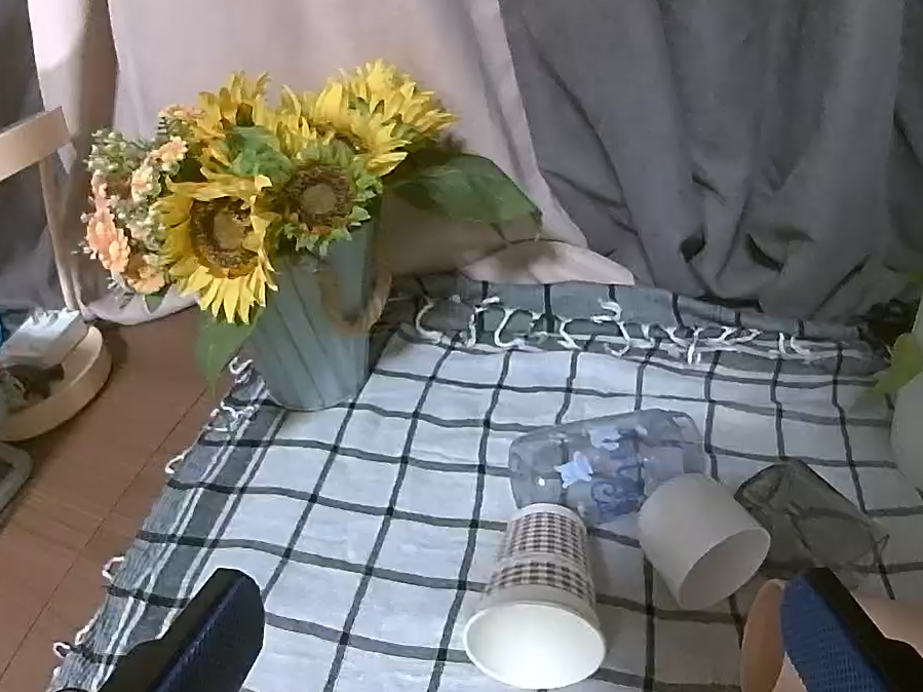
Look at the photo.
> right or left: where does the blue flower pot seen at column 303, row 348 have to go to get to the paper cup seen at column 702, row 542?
right
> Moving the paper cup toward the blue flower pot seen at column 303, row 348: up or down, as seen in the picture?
up
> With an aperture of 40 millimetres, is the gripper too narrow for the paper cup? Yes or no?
yes
